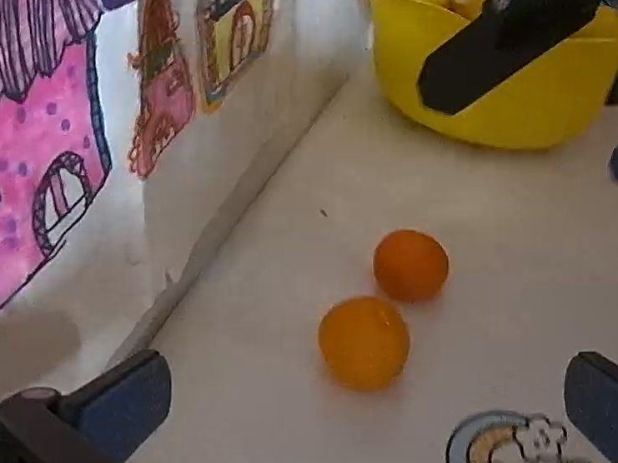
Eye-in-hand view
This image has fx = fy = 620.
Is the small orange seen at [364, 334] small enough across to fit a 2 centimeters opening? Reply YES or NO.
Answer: NO
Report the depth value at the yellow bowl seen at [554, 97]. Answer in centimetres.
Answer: 36.5 centimeters
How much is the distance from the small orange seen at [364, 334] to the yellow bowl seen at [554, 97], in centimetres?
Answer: 22.1 centimeters
